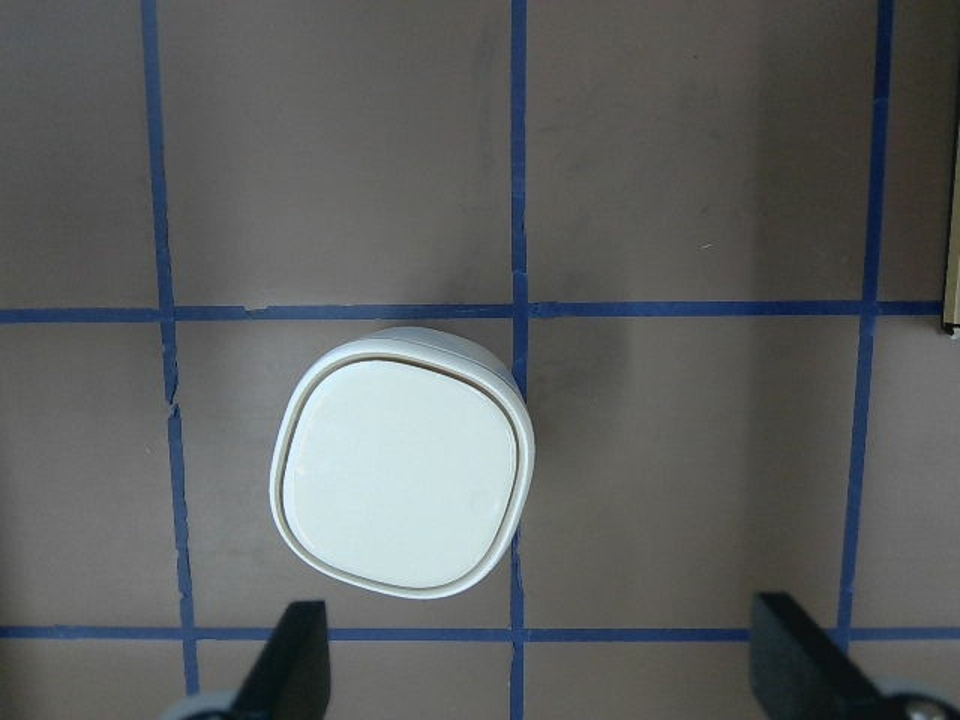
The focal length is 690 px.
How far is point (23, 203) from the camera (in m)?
0.47
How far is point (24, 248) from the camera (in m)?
0.47
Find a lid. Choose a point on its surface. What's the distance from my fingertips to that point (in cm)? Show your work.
Where the fingertips would meet: pixel (535, 616), depth ≈ 16.0 cm
Lid: pixel (395, 473), depth ≈ 35.2 cm
Ahead = object depth - fingertip depth = 35.2 - 16.0 = 19.2 cm
Right of the fingertips ≈ -5.8 cm
Down from the fingertips ≈ 0.0 cm
Distance = √(ahead² + right² + down²) = √(19.2² + (-5.8)² + 0.0²) = 20.1 cm
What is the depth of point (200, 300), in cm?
47.7
